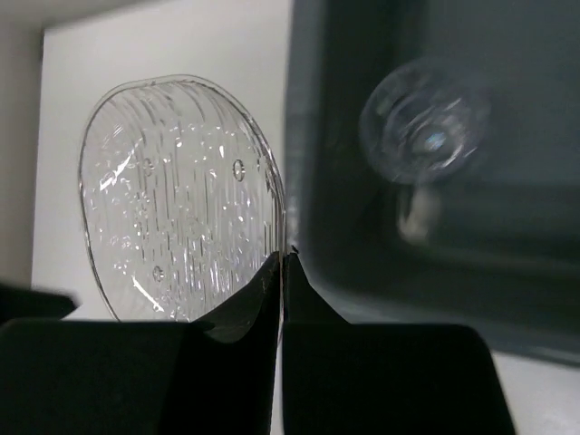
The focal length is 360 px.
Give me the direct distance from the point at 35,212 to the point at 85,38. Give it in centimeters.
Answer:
32.0cm
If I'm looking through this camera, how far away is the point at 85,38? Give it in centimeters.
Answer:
57.1cm
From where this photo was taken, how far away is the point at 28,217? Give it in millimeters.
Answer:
681mm
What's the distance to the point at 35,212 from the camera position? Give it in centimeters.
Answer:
64.0cm
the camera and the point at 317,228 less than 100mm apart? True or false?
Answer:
false
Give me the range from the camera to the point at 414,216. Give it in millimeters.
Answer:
332mm
